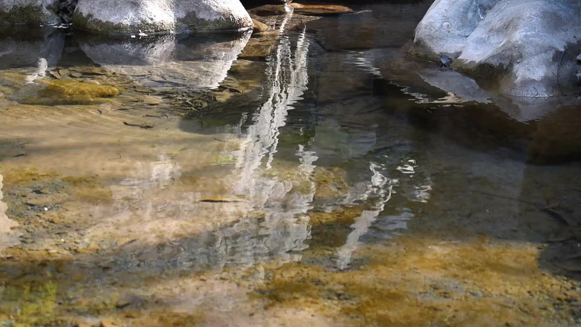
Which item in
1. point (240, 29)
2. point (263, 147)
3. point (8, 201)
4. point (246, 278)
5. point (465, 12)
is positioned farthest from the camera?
point (240, 29)

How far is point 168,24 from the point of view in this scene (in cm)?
933

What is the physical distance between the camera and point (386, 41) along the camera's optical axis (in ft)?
29.7

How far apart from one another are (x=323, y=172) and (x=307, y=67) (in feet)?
11.1

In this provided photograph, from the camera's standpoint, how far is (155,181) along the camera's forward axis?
3.63m

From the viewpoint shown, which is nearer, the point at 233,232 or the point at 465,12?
the point at 233,232

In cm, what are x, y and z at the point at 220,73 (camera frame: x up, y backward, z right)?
(105, -661, -82)

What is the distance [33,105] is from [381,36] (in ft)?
19.9

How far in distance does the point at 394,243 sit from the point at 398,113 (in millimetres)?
2520

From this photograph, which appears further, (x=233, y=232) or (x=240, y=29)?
(x=240, y=29)

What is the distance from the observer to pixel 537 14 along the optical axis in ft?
22.0

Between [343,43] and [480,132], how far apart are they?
14.0ft

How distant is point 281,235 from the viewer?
9.96 feet

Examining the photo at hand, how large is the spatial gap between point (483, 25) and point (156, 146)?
5.14 metres

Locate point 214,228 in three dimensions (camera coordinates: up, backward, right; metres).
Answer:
(-0.35, -3.08, -0.42)

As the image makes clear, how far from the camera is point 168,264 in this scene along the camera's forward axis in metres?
2.72

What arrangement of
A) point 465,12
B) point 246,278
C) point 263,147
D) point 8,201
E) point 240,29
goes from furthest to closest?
point 240,29
point 465,12
point 263,147
point 8,201
point 246,278

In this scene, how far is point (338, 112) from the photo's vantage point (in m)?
5.24

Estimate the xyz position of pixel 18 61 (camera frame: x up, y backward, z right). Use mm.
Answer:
(1258, -6934, -3338)

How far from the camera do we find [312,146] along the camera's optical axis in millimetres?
4355

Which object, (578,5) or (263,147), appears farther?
(578,5)

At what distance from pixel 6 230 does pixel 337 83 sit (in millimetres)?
4102

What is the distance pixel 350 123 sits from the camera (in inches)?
195
